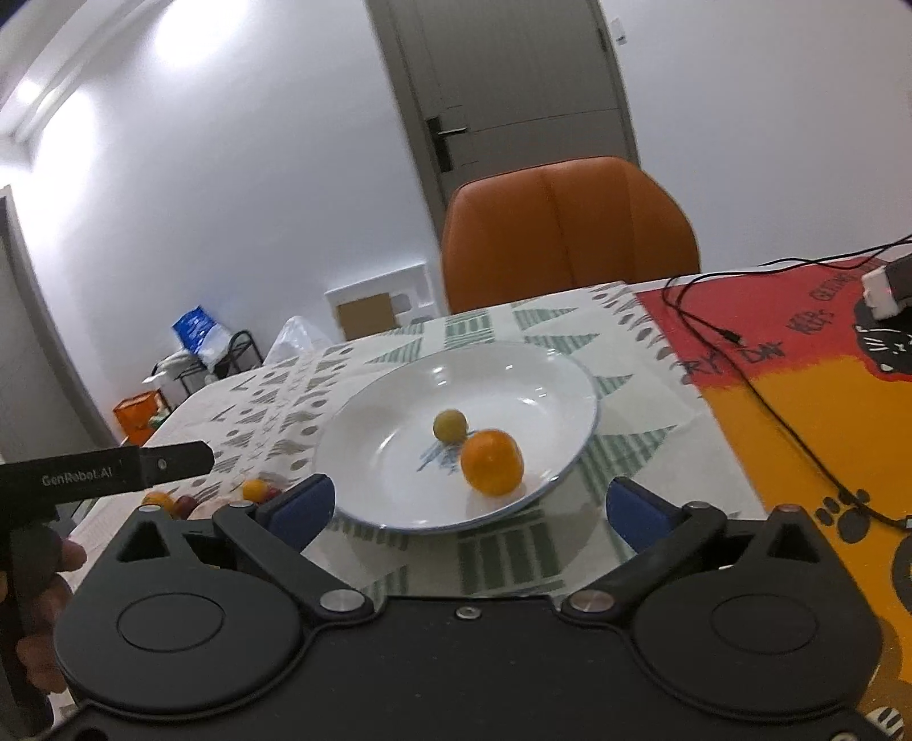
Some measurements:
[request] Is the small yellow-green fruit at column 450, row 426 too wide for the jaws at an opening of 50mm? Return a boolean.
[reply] False
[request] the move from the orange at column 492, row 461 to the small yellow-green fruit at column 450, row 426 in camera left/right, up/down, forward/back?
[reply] Left 27mm; up 14mm; forward 65mm.
